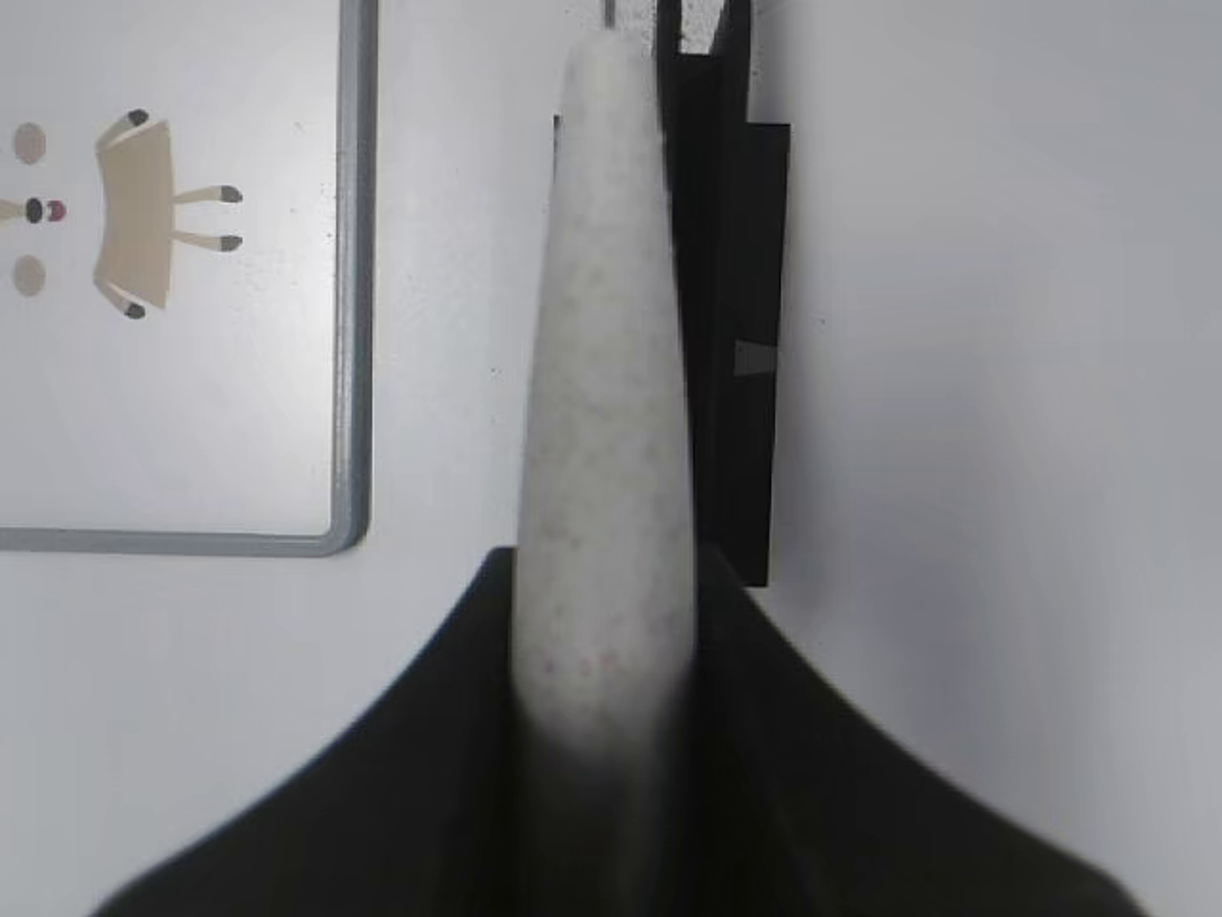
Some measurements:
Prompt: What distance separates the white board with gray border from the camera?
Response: Along the camera's viewing axis, the white board with gray border is 31.1 cm out.

